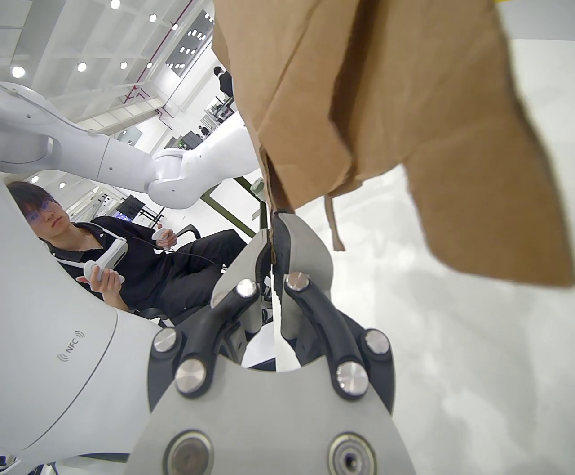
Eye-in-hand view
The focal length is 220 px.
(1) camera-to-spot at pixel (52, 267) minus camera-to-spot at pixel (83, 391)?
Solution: About 4.0 centimeters
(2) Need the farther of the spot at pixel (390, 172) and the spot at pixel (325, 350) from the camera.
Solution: The spot at pixel (390, 172)
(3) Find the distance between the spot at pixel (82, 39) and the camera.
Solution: About 366.6 centimeters
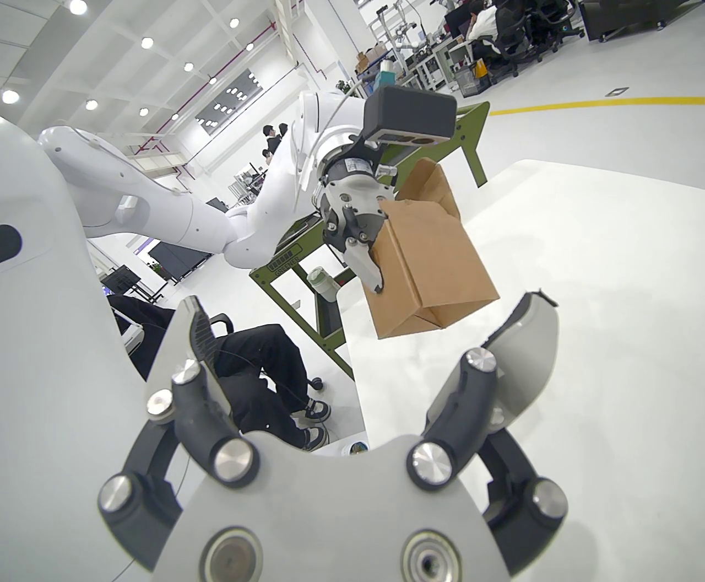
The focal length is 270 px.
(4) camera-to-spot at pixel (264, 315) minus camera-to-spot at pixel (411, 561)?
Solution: About 248.2 centimeters
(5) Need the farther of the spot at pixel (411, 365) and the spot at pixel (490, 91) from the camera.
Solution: The spot at pixel (490, 91)
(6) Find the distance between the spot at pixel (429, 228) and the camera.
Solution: About 22.2 centimeters
